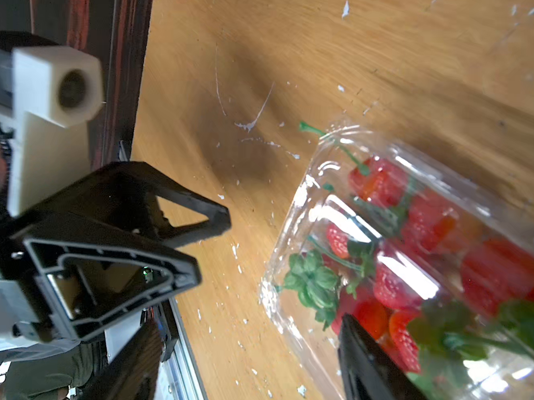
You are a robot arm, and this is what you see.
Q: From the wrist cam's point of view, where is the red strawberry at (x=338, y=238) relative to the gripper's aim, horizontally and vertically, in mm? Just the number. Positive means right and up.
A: [49, 2]
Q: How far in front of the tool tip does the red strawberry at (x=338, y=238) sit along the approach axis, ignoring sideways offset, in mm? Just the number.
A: 48
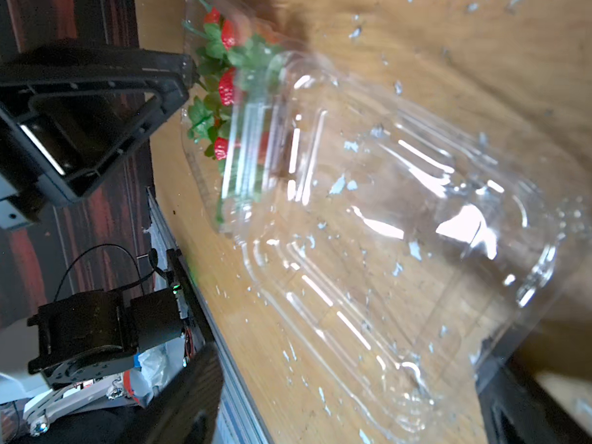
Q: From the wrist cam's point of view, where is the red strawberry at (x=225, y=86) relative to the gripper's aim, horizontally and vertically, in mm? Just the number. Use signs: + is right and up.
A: [-57, 51]
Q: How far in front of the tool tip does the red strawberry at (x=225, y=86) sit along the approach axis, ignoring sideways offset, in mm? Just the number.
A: 103
